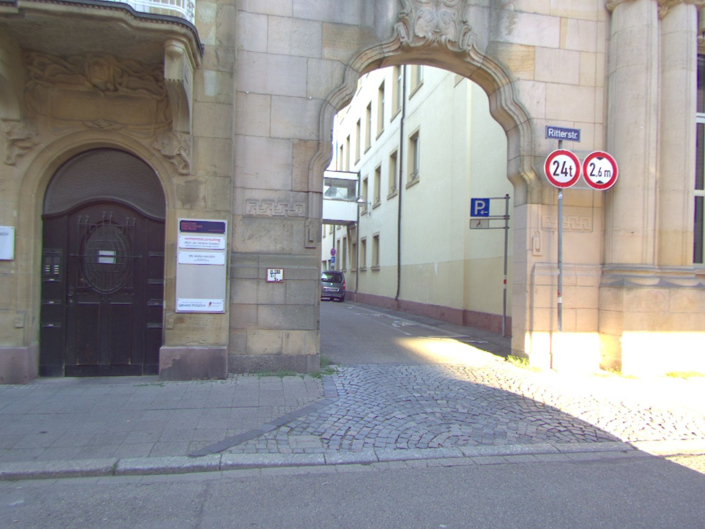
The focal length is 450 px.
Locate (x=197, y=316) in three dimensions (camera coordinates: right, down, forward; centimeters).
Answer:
(-206, 67, 597)

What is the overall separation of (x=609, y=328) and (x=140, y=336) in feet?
23.0

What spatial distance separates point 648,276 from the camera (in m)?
7.16

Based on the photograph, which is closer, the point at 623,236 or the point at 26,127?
the point at 26,127

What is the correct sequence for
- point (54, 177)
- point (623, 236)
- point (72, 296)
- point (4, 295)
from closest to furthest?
point (4, 295)
point (72, 296)
point (54, 177)
point (623, 236)

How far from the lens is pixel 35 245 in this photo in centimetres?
581

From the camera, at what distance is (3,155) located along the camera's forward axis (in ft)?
18.1

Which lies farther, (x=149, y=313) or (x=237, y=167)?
(x=237, y=167)

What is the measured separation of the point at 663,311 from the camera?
7.16m

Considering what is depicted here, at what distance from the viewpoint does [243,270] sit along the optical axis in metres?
6.37

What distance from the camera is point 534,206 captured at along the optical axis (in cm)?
742

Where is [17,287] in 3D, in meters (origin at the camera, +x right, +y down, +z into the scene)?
(-4.21, 0.28, 5.56)

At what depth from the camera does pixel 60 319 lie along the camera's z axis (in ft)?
19.3

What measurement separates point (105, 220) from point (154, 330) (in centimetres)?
161

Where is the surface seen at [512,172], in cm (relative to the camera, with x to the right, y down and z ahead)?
(263, -145, 753)

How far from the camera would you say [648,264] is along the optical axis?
744 cm

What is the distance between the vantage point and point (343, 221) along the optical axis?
90.6ft

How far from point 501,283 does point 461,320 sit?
8.02ft

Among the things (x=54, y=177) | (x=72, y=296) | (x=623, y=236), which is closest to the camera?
(x=72, y=296)

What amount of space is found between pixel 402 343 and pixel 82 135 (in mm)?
6175

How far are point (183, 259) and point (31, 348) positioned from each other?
2.27m

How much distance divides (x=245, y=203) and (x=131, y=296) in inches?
77.6

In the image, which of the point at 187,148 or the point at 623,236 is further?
the point at 623,236
